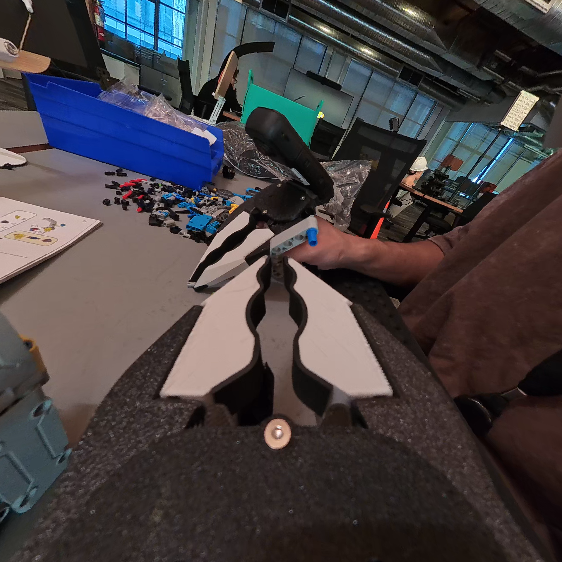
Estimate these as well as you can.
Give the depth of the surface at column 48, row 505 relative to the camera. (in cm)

11.0 cm

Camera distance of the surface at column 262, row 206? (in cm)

26.4 cm

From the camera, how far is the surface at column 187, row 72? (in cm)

264.6 cm

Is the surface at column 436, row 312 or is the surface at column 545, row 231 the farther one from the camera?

The surface at column 436, row 312

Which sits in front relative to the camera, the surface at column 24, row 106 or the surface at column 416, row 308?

The surface at column 416, row 308

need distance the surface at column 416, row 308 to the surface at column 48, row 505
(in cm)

40.6 cm

